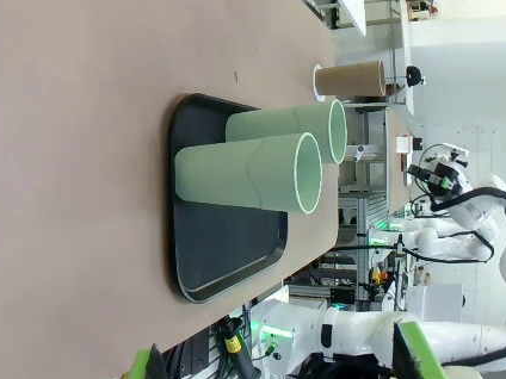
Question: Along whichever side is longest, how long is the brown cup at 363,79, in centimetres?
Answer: Looks like 16.4 cm.

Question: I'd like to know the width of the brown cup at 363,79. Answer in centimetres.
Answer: It's about 7.3 cm across.

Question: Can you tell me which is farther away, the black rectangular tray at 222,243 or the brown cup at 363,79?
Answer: I think the brown cup.

